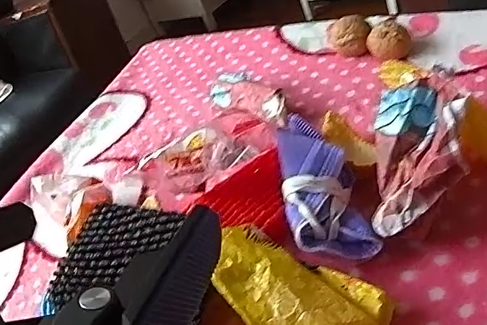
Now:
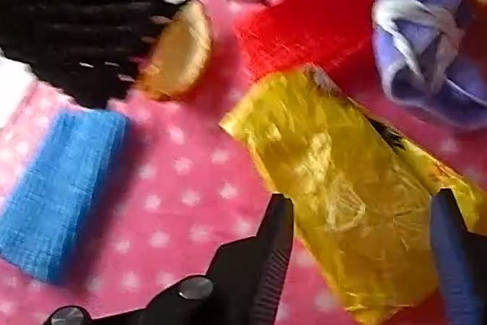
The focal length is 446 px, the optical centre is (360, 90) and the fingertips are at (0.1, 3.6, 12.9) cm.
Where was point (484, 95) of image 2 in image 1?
[369, 233]
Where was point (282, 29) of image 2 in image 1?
[218, 205]
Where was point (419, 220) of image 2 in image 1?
[338, 308]
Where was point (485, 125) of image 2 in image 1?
[374, 254]
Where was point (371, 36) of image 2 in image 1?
[283, 205]
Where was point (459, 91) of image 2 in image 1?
[350, 234]
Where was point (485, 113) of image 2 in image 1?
[373, 246]
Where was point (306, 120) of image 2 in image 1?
[249, 255]
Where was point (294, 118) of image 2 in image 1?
[240, 254]
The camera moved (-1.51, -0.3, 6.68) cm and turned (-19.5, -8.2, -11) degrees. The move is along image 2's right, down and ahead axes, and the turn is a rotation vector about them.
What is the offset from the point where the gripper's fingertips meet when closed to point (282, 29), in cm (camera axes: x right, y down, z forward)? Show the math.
In image 1: (218, 205)
Lens distortion: too large to triangulate
Depth ~ 19.5 cm
Right of the camera = (x - centre x) * depth / focal length = (282 - 360) * 19.5 / 446 = -3.4 cm
Down from the camera = (y - centre y) * depth / focal length = (29 - 90) * 19.5 / 446 = -2.7 cm
Offset = (right, down, depth) - fingertips = (-3.4, -2.7, 19.5) - (0.1, 3.6, 12.9) = (-3.5, -6.3, 6.6) cm
Between the fingers? no
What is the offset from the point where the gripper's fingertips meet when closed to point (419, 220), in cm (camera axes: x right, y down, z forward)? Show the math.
In image 1: (338, 308)
Lens distortion: too large to triangulate
Depth ~ 12.3 cm
Right of the camera = (x - centre x) * depth / focal length = (419 - 360) * 12.3 / 446 = 1.6 cm
Down from the camera = (y - centre y) * depth / focal length = (220 - 90) * 12.3 / 446 = 3.6 cm
Offset = (right, down, depth) - fingertips = (1.6, 3.6, 12.3) - (0.1, 3.6, 12.9) = (1.5, 0.0, -0.6) cm
Between the fingers? yes
